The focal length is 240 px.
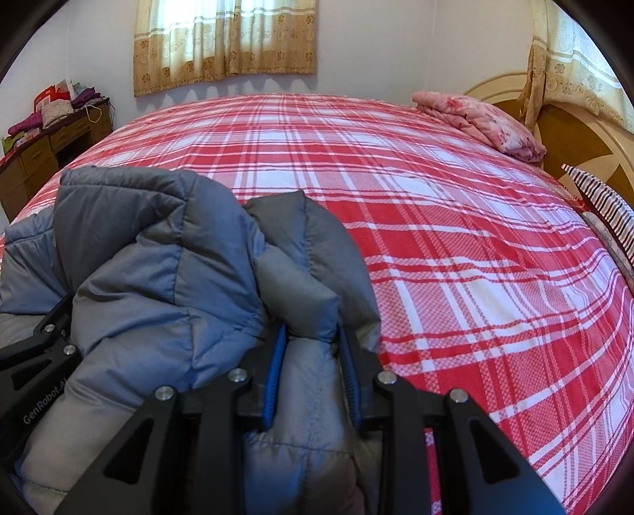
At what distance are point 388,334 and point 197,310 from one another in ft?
0.316

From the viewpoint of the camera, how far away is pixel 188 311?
0.093 metres

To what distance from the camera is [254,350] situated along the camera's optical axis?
89 mm

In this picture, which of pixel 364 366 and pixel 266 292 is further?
pixel 266 292

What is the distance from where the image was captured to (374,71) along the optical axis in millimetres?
1341

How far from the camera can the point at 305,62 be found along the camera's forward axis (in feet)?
4.136

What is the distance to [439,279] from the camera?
15.0 centimetres

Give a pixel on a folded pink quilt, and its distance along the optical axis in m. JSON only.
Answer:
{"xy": [480, 119], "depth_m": 0.574}

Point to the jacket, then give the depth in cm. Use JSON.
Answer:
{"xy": [166, 258], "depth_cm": 9.5}

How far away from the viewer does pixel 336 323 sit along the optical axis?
10.7 cm

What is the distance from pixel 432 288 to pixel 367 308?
65mm

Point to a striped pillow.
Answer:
(602, 202)

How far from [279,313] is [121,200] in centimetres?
9.8

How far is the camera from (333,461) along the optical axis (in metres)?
0.066

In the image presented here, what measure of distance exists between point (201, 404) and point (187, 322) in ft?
0.128

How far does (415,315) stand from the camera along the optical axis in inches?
5.09

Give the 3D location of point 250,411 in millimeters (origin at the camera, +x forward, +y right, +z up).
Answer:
(63, -18, -43)

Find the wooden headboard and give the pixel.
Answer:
[555, 119]

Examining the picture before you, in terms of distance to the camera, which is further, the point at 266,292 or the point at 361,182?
the point at 361,182

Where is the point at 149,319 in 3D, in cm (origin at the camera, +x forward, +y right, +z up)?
(8.4, -6.7, -2.1)

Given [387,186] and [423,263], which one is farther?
[387,186]
